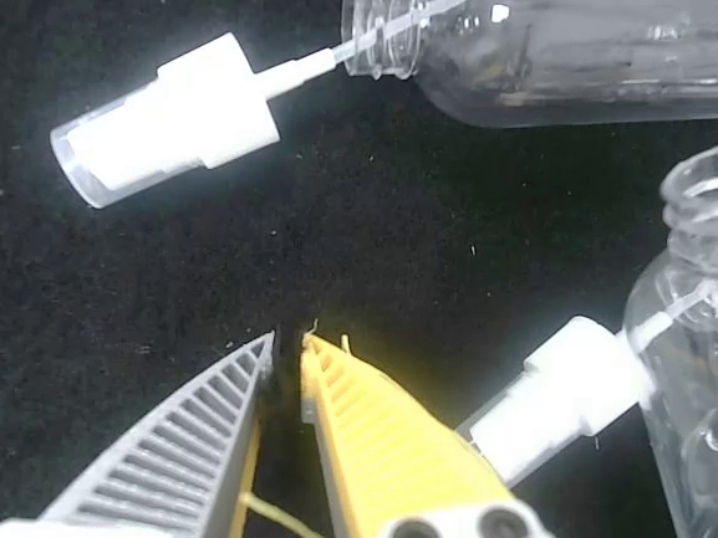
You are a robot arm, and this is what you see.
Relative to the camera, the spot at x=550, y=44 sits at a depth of 11 centimeters.
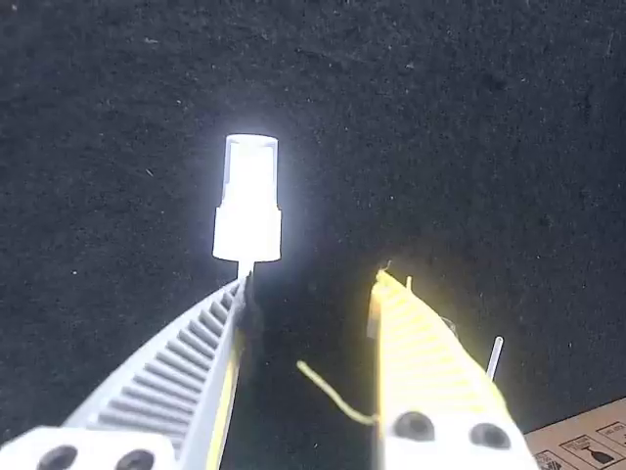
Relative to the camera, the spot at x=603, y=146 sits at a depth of 23 centimeters.
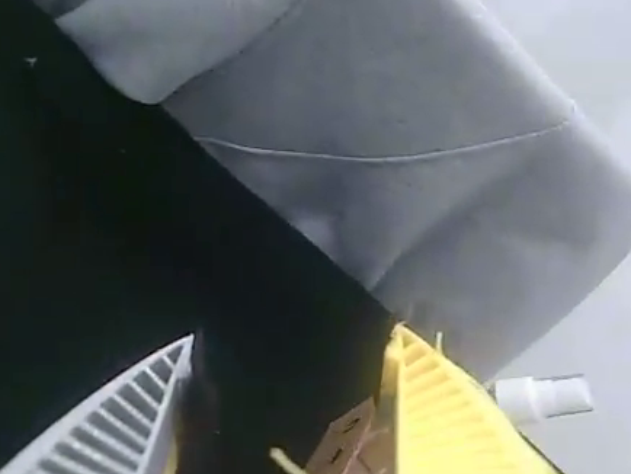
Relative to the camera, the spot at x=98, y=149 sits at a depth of 39 centimeters.
